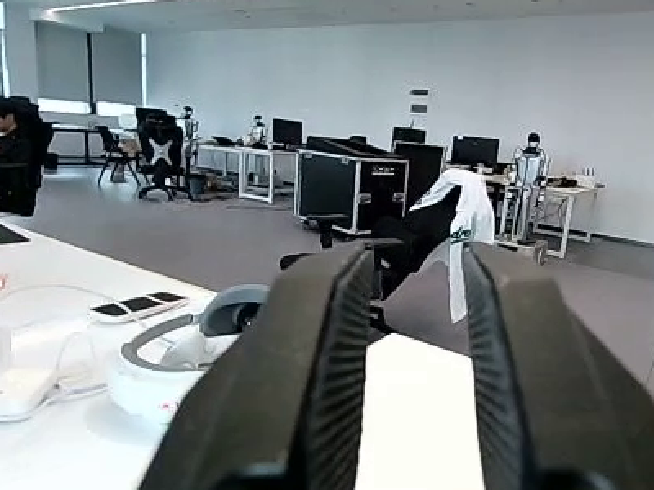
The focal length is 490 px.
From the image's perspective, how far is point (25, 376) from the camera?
678 millimetres

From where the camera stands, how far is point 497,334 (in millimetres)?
65

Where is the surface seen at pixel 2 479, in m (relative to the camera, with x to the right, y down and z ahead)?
(-0.302, 0.221, 0.537)

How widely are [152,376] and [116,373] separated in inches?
2.53

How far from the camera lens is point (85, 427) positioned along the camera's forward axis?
0.622 metres

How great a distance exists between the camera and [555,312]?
0.210 ft

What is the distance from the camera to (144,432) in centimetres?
61.5

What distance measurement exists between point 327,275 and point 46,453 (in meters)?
0.609

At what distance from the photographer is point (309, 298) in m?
0.074

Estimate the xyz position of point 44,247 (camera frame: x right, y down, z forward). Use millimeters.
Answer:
(-656, 2, 1312)

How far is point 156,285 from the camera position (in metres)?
1.080

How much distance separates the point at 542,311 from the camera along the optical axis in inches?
2.55

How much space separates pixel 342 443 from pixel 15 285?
3.737 feet

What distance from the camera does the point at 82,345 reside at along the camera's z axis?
80.4cm

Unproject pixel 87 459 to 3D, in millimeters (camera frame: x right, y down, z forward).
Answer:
(-239, 218, 566)

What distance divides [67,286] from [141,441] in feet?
1.811
